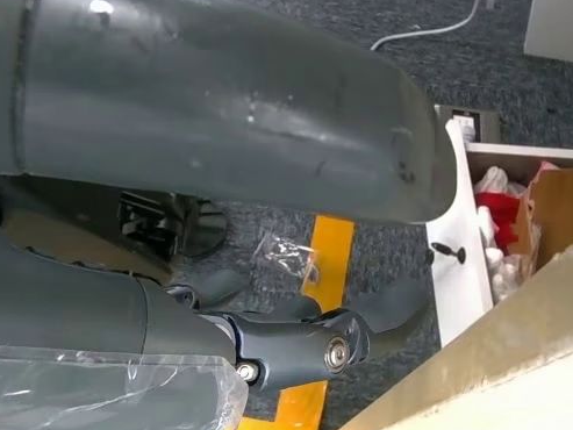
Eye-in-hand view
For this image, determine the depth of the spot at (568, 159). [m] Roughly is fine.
0.71m
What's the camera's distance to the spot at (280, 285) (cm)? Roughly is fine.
74cm
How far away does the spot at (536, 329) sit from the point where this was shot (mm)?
77mm
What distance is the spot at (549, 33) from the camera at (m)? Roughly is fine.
0.90m
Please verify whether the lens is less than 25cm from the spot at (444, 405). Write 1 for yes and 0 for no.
1
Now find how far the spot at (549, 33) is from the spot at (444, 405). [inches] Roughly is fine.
38in
